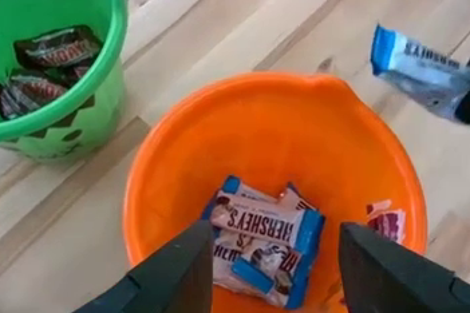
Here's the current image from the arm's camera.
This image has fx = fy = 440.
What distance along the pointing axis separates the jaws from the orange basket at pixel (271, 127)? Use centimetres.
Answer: roughly 19.6 cm
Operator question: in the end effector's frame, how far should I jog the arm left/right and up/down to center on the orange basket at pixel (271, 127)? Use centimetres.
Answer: right: 1.2 cm, down: 2.4 cm
